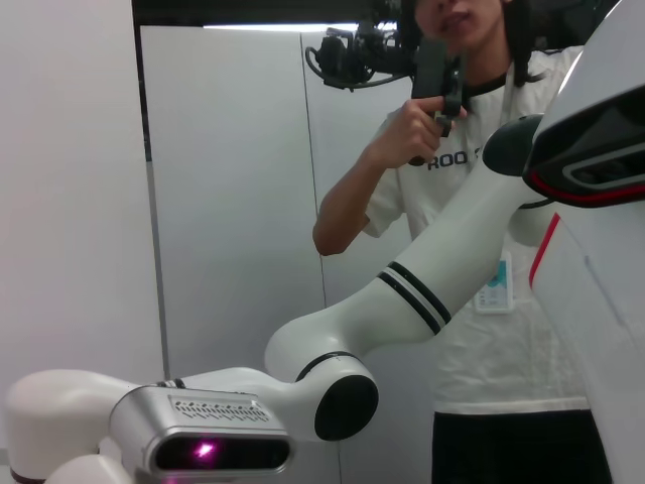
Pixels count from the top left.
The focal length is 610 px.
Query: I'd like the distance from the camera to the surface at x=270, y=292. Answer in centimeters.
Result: 149.9 centimeters
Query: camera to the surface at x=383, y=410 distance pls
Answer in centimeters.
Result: 151.1 centimeters
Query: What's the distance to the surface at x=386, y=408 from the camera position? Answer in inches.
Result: 59.5 inches
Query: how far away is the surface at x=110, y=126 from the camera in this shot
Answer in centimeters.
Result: 85.9 centimeters
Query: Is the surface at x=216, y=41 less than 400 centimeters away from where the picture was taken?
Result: yes
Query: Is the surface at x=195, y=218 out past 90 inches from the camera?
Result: no
